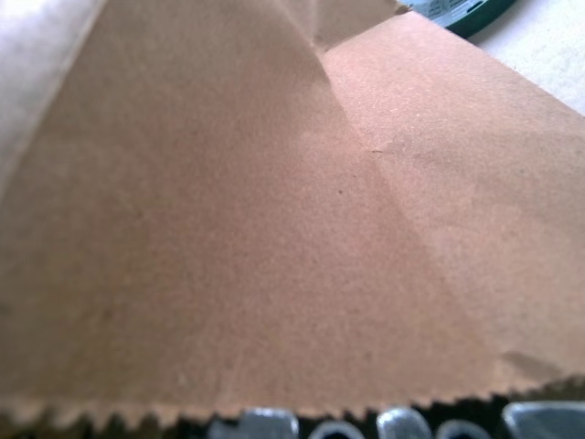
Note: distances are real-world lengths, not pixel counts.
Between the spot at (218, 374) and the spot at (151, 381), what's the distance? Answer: I'd say 0.6 inches.
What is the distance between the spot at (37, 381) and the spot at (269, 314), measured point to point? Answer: Looks like 2.4 inches.
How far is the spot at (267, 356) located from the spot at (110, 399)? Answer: Approximately 1.5 inches.
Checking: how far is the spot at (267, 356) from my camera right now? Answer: Roughly 3.6 inches.
